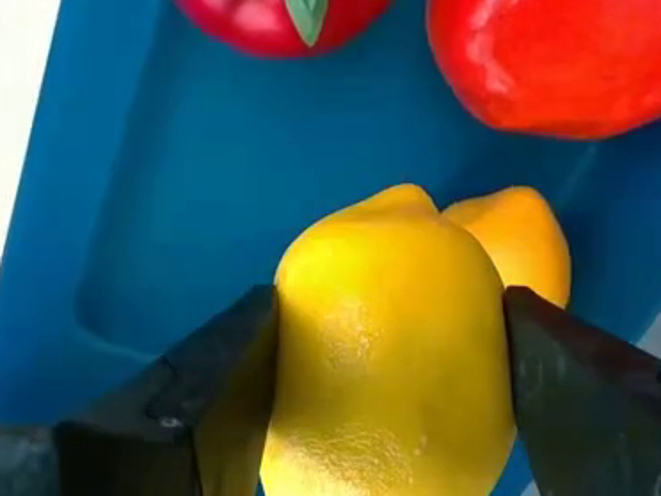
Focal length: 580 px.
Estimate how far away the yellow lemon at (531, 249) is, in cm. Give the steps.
Physical size ~ 4.4 cm
Endpoints: (485, 196), (569, 293)
Apparent size = sqrt((569 - 485)**2 + (293 - 196)**2) = 128 px
Depth = focal length * physical size / apparent size = 580 * 4.4 / 128 = 19.9 cm
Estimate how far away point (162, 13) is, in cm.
19.8
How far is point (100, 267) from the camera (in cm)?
23.9
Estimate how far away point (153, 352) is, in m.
0.260
